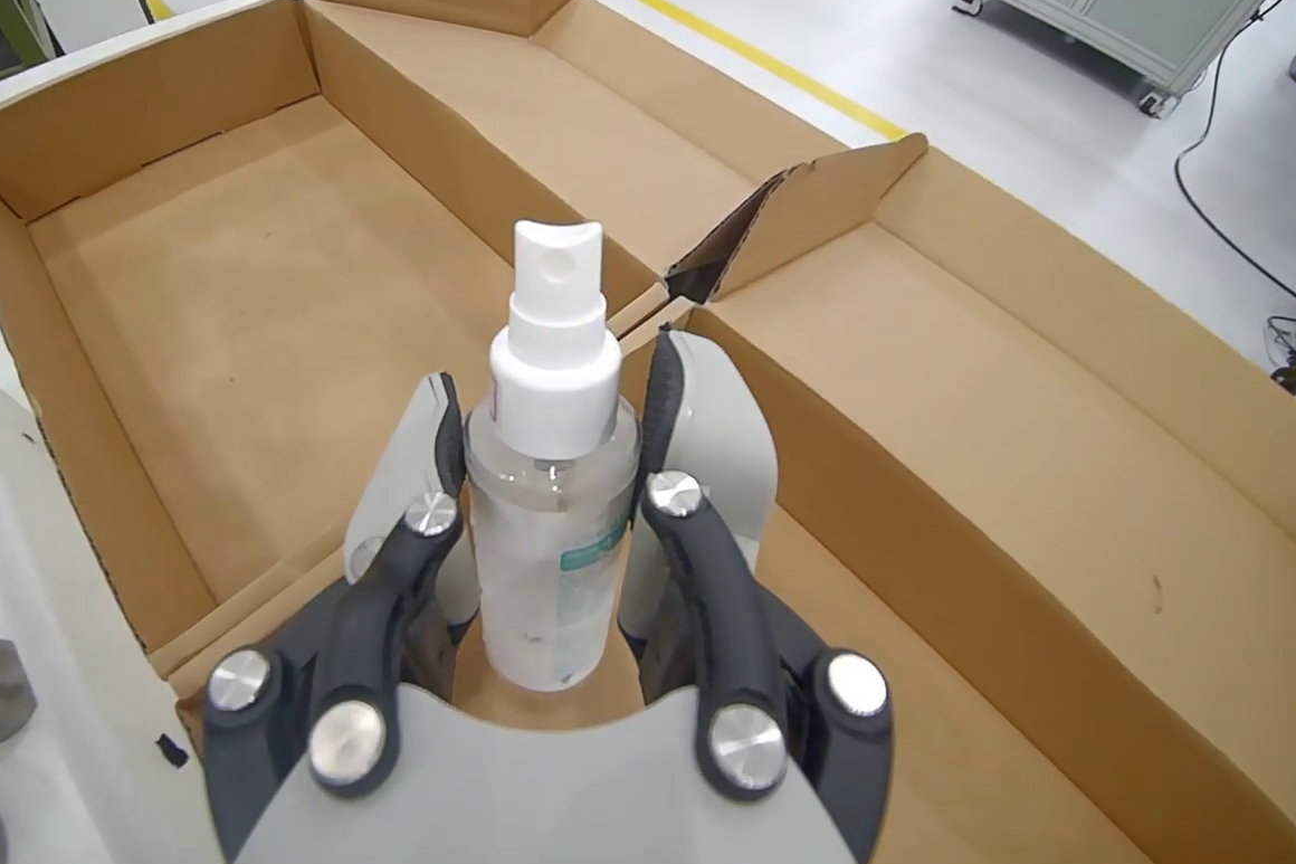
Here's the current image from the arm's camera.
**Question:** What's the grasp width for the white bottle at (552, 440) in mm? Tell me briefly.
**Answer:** The white bottle at (552, 440) has a width of 35 mm.

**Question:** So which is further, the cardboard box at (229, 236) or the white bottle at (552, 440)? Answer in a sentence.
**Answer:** Comparing the cardboard box at (229, 236) with the white bottle at (552, 440), the object at greater depth is the cardboard box.

